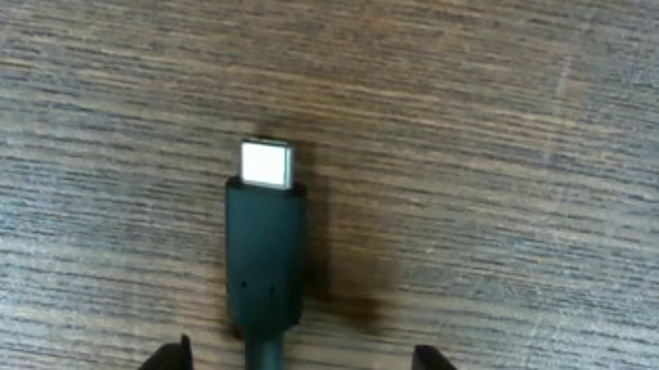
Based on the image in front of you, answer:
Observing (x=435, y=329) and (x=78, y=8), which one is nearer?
(x=78, y=8)

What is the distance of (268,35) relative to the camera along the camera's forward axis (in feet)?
0.285

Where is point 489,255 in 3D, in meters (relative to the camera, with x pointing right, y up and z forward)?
(0.025, -0.011, 0.101)

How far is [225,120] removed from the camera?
9.2 cm

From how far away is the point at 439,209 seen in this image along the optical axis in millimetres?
98

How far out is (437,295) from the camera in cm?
10.3

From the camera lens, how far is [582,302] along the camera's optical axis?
0.105 meters

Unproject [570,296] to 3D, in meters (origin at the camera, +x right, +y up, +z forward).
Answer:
(0.039, -0.018, 0.104)

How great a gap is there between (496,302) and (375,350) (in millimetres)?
22

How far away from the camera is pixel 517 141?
0.094 m

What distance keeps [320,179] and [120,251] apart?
1.37 inches

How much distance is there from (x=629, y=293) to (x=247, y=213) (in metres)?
0.064

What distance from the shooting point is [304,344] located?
4.20 inches

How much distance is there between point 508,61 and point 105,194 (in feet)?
0.211

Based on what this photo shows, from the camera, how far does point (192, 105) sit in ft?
0.297

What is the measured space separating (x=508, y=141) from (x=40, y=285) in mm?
79

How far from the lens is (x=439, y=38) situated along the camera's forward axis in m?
0.088

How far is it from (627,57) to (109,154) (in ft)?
0.256

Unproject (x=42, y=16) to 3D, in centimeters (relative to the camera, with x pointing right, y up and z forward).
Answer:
(-4.1, 2.4, 8.5)
